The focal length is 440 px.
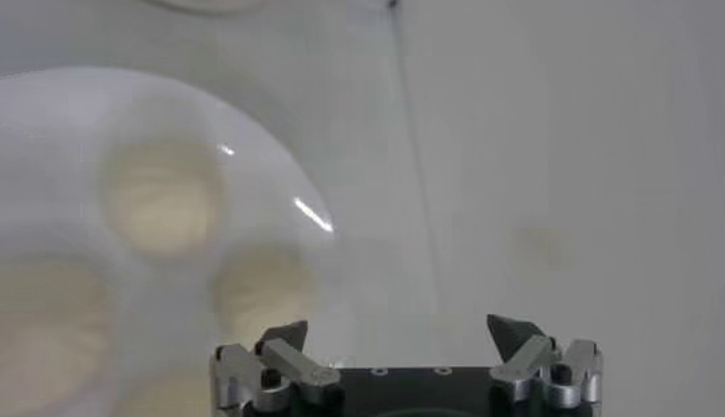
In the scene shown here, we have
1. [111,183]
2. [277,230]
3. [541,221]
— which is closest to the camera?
[111,183]

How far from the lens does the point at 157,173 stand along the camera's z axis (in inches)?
12.53

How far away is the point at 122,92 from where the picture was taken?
11.67 inches

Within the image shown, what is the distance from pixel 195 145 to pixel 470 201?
1.089 ft

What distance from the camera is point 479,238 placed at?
0.53 meters

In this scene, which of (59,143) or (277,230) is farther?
(277,230)

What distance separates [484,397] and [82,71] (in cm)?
29.2

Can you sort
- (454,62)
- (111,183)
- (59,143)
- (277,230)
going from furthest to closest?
(454,62) → (277,230) → (111,183) → (59,143)

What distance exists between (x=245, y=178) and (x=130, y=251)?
0.343ft

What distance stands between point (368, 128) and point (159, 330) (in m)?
0.33

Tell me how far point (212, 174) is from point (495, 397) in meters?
0.27

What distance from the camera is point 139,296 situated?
292mm

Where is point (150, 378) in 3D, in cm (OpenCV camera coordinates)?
(-13.7, 11.0, 28.4)

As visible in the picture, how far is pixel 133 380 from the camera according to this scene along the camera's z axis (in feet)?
0.91

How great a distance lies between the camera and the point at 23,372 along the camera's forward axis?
9.35 inches

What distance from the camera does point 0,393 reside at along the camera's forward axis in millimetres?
229

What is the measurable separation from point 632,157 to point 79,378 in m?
0.49

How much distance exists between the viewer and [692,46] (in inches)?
15.85

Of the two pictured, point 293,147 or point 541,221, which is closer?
point 293,147

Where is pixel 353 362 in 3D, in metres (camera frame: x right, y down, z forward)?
(-0.008, 0.149, 0.421)

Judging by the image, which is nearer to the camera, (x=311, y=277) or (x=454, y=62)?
(x=311, y=277)

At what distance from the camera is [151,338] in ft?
0.95

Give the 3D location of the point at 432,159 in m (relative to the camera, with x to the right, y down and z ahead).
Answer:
(0.092, -0.064, 0.578)
